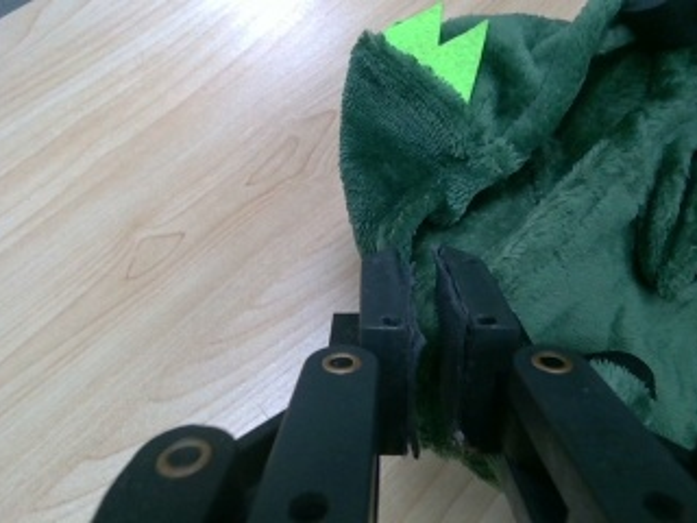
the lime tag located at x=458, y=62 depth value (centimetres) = 12.1
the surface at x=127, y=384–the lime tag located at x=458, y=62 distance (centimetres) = 17.2
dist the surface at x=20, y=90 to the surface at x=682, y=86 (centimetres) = 30.3
